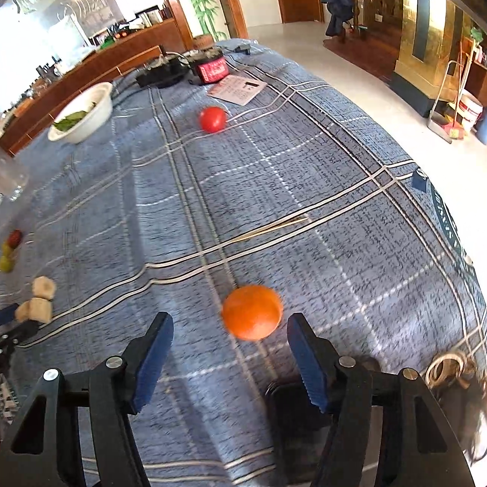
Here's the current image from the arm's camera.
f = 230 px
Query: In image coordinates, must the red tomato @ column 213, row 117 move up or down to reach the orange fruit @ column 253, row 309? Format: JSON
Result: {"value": "down"}
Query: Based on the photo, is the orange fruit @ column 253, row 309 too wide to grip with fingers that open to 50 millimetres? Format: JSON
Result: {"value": false}
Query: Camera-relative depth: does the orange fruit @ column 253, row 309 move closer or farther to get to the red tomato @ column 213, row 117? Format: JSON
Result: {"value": "farther"}
